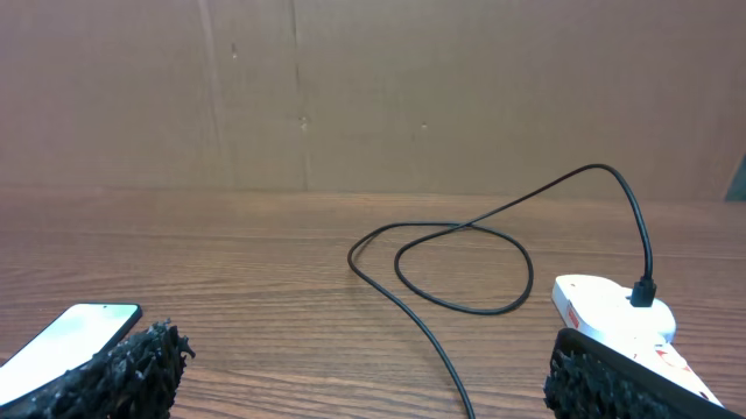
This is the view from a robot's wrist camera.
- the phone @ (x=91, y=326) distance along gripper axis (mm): 199
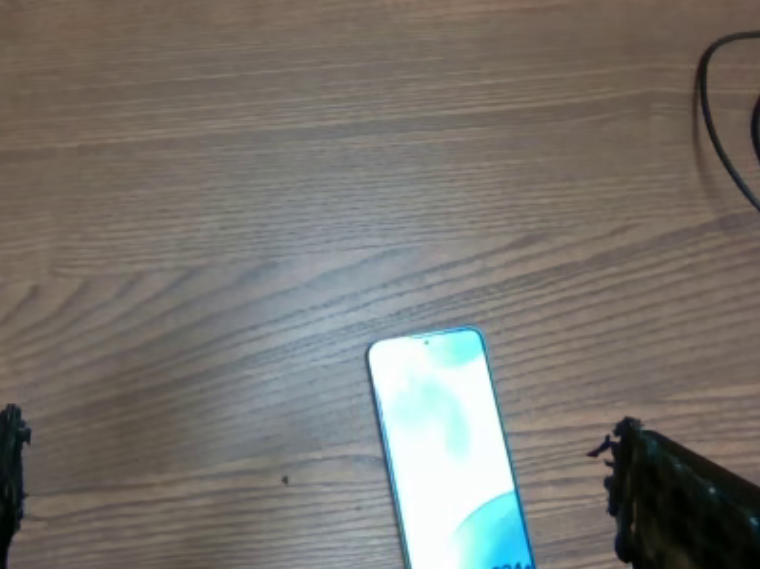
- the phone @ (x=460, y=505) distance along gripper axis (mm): 189
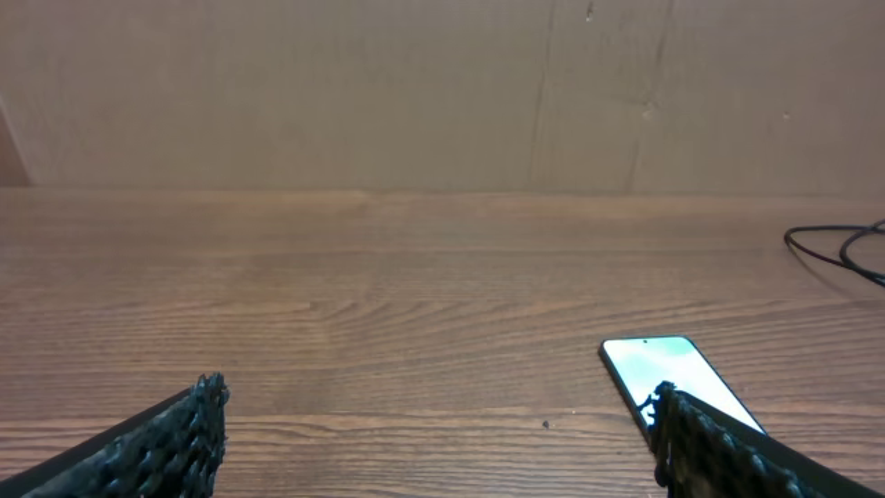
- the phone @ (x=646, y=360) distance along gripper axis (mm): 196
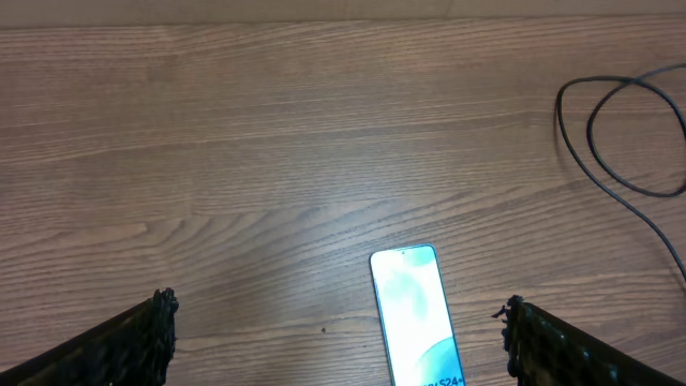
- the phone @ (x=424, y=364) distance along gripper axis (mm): 176
